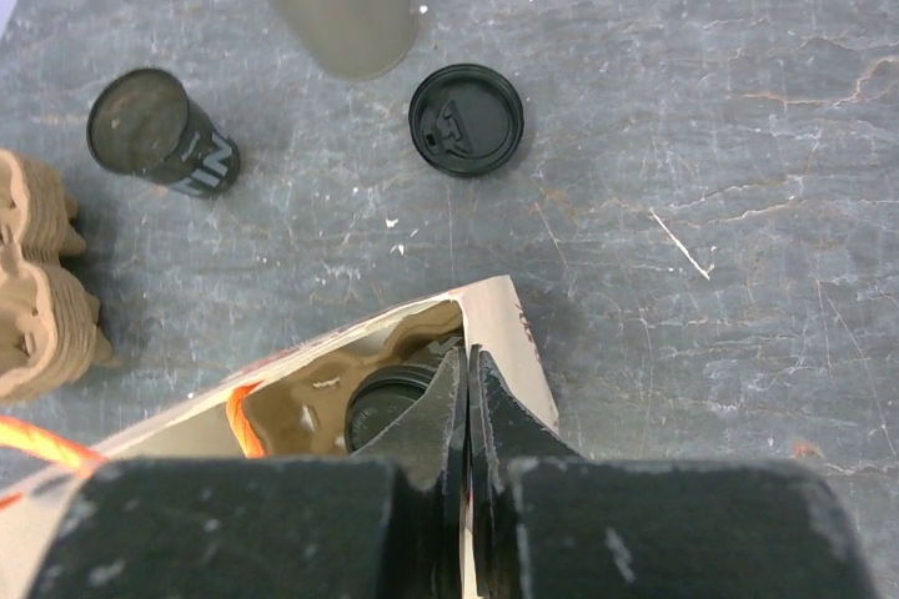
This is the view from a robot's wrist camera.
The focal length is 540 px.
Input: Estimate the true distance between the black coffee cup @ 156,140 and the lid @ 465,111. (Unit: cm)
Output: roughly 23.8 centimetres
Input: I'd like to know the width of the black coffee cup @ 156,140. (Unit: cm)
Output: roughly 7.7 centimetres
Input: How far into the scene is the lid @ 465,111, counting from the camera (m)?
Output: roughly 0.444 metres
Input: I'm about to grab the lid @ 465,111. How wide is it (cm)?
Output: roughly 9.1 centimetres
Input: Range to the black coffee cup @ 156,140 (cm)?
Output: roughly 40.5 centimetres
